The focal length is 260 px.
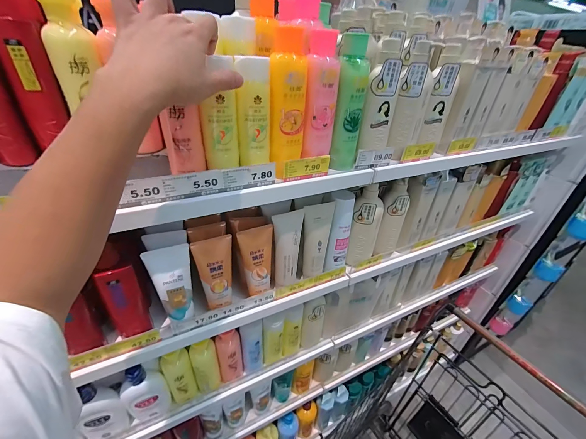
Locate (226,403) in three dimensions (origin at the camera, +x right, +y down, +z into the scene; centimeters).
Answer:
(-20.1, 55.3, 79.6)

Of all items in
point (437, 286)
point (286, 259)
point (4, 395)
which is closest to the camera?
point (4, 395)

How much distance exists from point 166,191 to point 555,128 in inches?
43.89

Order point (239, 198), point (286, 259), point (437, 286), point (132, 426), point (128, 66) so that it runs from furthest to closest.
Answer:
point (437, 286), point (132, 426), point (286, 259), point (239, 198), point (128, 66)

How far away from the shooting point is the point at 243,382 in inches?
29.83

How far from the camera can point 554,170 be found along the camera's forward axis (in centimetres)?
98.3

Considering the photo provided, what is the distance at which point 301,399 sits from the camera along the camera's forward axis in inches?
40.30

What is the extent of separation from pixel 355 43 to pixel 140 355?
27.02 inches

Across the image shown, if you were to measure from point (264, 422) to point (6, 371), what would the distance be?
3.338 ft

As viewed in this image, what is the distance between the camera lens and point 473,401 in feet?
2.410

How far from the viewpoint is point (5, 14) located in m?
0.306

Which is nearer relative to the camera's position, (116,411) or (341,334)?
(116,411)

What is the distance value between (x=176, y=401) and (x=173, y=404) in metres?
0.018

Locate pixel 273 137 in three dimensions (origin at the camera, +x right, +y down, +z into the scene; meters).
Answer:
(-0.033, -0.136, 0.435)

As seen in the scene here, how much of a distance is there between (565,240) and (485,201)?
59.2 cm

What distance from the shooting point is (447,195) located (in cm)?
75.4

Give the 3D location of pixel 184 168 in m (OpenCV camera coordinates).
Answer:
(-0.160, -0.075, 0.389)

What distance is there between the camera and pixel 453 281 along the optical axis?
43.73 inches

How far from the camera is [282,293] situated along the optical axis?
0.624 metres

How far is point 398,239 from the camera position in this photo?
2.473 ft

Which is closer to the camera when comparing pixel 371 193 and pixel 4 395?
pixel 4 395

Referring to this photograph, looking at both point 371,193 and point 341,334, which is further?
point 341,334

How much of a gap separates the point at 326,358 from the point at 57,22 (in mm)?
1054
